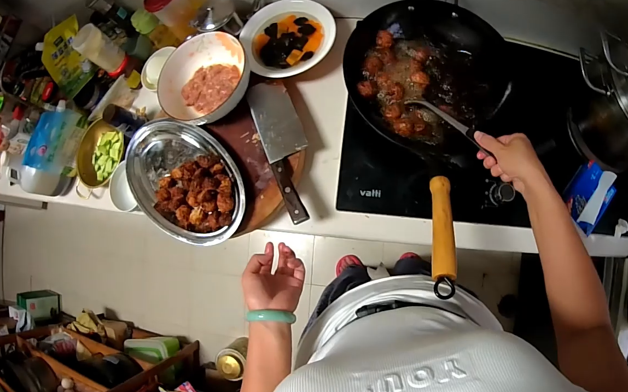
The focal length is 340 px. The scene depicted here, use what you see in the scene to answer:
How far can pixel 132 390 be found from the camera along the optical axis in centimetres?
93.3

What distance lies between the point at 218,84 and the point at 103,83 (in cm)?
42.9

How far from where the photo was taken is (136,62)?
0.746m

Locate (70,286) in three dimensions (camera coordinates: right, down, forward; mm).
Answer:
(-1641, 558, 1749)

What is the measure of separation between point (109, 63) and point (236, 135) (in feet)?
1.414

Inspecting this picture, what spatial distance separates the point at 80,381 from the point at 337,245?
48.48 inches

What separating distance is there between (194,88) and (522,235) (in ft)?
2.453

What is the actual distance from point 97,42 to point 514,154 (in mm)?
878

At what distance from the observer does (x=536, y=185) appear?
35.7 centimetres

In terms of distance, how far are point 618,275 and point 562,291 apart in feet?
1.833

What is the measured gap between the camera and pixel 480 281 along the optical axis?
136.2 centimetres

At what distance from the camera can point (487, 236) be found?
586 millimetres

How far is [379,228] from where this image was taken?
68.0 centimetres

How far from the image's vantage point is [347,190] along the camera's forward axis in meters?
0.660

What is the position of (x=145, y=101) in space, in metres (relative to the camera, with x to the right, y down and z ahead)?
(-0.463, -0.258, 0.810)

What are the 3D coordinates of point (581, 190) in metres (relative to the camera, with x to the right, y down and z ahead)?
(0.545, -0.020, 0.532)

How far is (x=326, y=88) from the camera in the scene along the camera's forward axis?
706 millimetres

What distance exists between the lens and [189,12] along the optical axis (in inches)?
26.32
